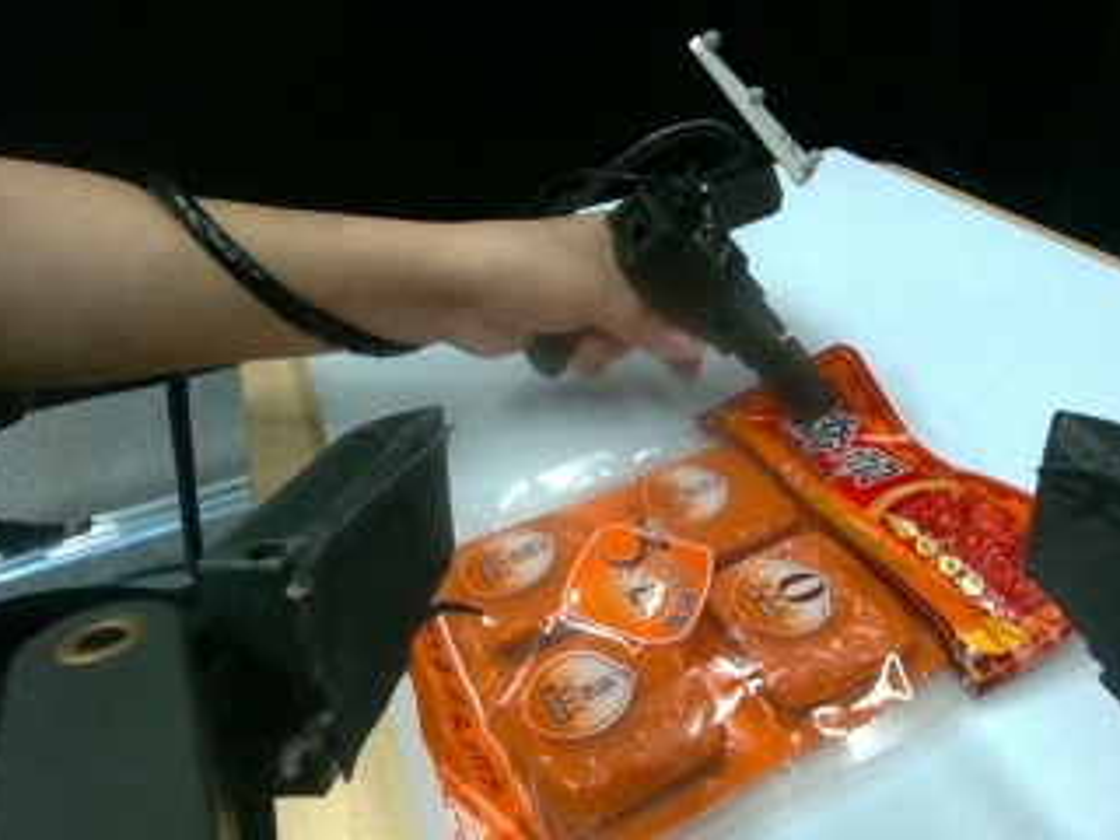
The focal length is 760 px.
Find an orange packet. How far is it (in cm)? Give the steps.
Pixel: (925, 516)
Edges: (822, 418), (1060, 646)
Size in the image = sqrt((1060 - 822)**2 + (646 - 418)**2) = 330 px
True size ~ 14.6 cm
Distance from the camera = focal length * true size / size in the image = 760 * 14.6 / 330 = 33.6 cm
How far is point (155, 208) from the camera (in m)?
0.308
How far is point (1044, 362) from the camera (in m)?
0.424
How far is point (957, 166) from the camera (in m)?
1.609
